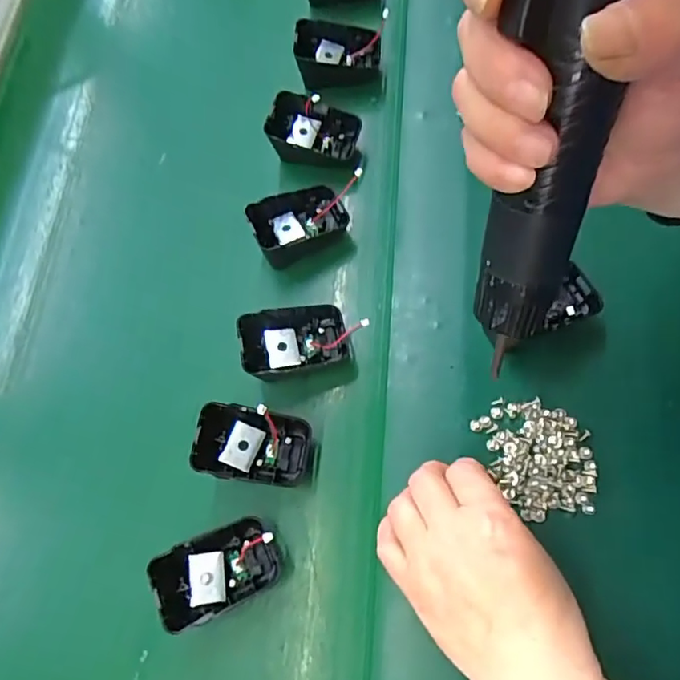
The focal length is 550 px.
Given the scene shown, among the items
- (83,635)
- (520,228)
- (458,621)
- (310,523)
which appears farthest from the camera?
(83,635)

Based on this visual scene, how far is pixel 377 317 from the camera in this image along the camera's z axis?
0.390 metres

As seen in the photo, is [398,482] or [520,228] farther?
[398,482]

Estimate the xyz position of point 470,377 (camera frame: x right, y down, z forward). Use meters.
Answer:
(0.083, 0.024, 0.348)

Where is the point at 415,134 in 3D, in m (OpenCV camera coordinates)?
(0.059, -0.159, 0.424)

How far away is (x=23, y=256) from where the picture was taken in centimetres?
45.4

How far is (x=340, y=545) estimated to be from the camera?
33.8cm

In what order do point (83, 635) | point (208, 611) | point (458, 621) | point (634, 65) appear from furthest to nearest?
point (83, 635) > point (208, 611) > point (458, 621) > point (634, 65)

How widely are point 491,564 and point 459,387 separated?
0.122m

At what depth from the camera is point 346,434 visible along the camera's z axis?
359 mm

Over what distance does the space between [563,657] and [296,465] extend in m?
0.178

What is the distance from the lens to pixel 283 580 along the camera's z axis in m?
0.338

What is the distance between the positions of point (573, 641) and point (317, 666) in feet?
0.495

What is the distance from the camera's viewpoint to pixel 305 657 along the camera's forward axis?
0.317 meters

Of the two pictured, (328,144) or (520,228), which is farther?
(328,144)

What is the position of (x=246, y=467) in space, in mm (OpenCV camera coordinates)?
(-59, 80, 344)

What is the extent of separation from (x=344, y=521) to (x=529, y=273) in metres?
0.203

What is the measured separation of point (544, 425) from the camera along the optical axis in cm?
33.2

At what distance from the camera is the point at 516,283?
22.2 centimetres

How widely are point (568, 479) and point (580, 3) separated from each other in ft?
0.827

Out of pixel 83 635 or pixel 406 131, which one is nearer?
pixel 406 131

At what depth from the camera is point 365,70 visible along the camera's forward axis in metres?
0.433

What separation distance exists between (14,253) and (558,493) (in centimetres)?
44.9
